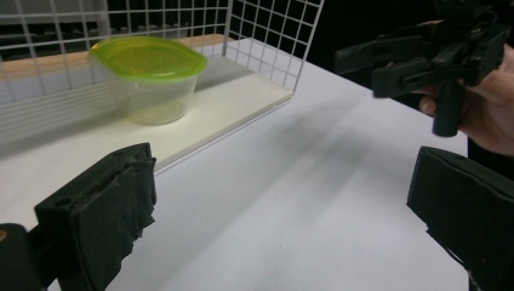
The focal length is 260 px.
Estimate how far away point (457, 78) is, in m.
0.199
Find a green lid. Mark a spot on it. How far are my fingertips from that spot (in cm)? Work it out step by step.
Where the fingertips would meet: pixel (279, 163), depth ≈ 11.4 cm
Green lid: pixel (142, 57), depth ≈ 28.3 cm
Forward = object depth − fingertip depth = 28.3 − 11.4 = 16.9 cm
Right of the fingertips ≈ -13.3 cm
Down from the fingertips ≈ -10.3 cm
Total distance = √(forward² + right² + down²) = √(16.9² + (-13.3)² + (-10.3)²) = 23.8 cm
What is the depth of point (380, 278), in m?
0.211
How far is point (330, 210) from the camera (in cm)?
25.7
